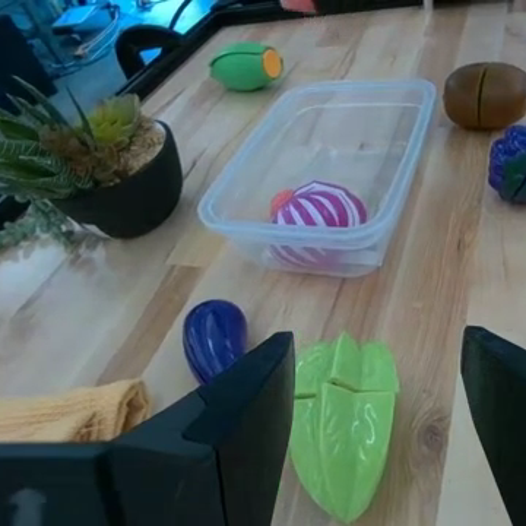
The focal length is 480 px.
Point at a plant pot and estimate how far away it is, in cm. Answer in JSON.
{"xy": [145, 184], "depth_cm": 33.6}
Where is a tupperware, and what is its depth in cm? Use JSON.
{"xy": [380, 139], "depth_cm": 40.2}
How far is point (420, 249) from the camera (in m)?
0.303
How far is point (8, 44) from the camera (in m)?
2.944
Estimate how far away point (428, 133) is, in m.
0.392
